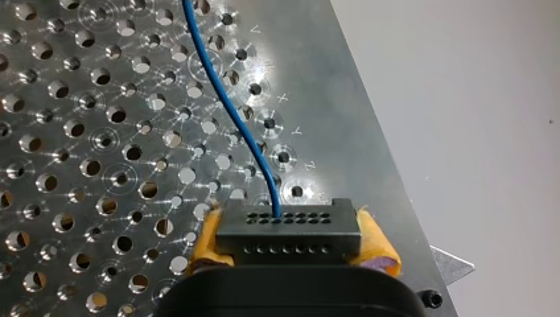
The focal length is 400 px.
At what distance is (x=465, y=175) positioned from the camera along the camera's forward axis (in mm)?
261

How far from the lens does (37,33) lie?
0.190 m

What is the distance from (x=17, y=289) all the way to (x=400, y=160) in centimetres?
21.4

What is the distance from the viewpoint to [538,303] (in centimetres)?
26.7

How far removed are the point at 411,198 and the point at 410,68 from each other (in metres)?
0.085

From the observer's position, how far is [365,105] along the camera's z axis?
0.231 m

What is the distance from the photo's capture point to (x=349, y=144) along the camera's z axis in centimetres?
22.6

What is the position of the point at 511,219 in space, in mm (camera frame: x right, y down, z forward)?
(154, 34, 267)

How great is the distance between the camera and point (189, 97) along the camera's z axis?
20.5 centimetres

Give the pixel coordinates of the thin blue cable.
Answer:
(227,105)

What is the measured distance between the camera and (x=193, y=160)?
203 mm

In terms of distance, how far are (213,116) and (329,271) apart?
14.2 centimetres

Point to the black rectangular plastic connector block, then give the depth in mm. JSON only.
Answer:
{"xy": [288, 221], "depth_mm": 113}

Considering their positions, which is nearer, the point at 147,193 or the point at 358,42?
the point at 147,193

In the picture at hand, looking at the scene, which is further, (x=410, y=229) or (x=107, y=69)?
(x=410, y=229)

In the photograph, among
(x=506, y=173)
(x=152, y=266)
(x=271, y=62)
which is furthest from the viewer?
(x=506, y=173)

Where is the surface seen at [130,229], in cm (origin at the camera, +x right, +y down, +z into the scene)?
(-7.3, 2.9, 19.2)

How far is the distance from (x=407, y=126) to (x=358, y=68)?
0.159 ft

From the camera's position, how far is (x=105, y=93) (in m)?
0.195
